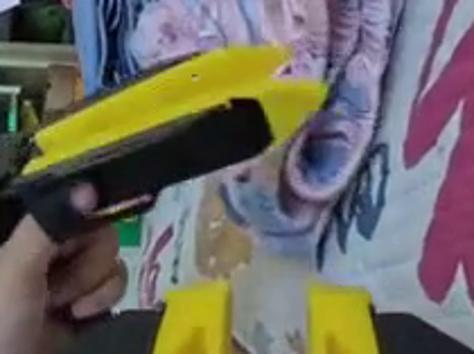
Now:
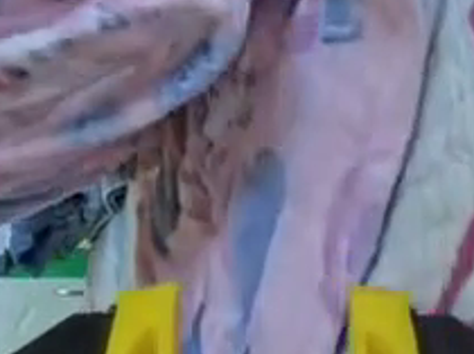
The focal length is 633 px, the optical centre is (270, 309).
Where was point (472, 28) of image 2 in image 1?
out of view
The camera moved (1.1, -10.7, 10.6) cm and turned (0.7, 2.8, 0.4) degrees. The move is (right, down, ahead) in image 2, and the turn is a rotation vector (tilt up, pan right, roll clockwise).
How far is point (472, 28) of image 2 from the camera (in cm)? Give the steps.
Same point in image 1: out of view, so can't triangulate
Depth ~ 15.8 cm
